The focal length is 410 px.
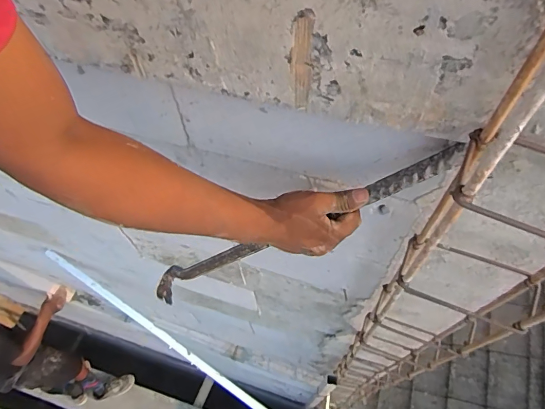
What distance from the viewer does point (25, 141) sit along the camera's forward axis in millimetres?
264

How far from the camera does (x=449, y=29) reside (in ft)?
0.842

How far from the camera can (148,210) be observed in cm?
32.7

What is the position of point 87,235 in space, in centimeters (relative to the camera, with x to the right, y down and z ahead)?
(-49.9, 8.4, 109.3)

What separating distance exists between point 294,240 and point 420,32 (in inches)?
8.98

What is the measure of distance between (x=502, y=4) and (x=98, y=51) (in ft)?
1.100

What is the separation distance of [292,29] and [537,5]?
151mm

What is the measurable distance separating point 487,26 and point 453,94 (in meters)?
0.059

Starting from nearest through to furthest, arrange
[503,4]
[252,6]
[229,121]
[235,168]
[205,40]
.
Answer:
[503,4] < [252,6] < [205,40] < [229,121] < [235,168]

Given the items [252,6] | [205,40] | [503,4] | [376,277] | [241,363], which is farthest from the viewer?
[241,363]

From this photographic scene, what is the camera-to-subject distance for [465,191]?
28.7 cm

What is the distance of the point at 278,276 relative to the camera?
2.982 feet

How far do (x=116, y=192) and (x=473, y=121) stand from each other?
280 millimetres

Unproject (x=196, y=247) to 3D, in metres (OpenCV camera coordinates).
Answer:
(-0.174, 0.099, 0.938)

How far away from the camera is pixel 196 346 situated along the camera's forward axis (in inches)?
86.96

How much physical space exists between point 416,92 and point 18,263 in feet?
7.265

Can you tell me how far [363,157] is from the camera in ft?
1.462

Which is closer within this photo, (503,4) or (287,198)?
(503,4)

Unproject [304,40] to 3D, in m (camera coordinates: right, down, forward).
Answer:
(0.024, -0.121, 0.301)

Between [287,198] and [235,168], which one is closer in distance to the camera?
[287,198]

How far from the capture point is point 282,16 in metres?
0.288

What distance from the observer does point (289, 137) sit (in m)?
0.458

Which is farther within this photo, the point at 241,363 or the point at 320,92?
the point at 241,363
